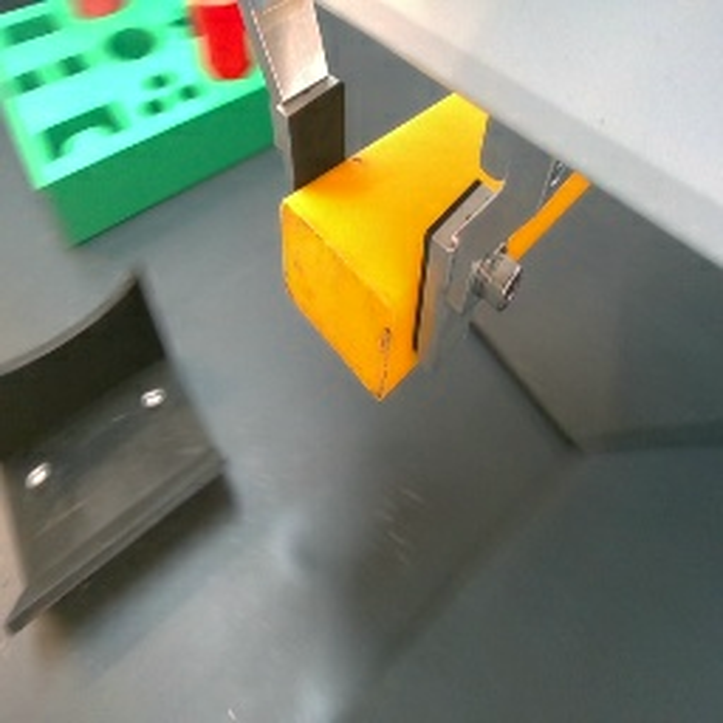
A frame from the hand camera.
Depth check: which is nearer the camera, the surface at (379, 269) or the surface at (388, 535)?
the surface at (379, 269)
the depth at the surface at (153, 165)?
15.1 inches
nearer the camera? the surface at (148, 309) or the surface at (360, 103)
the surface at (148, 309)
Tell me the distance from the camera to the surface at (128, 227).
15.4 inches
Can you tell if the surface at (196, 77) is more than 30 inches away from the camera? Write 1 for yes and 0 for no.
0
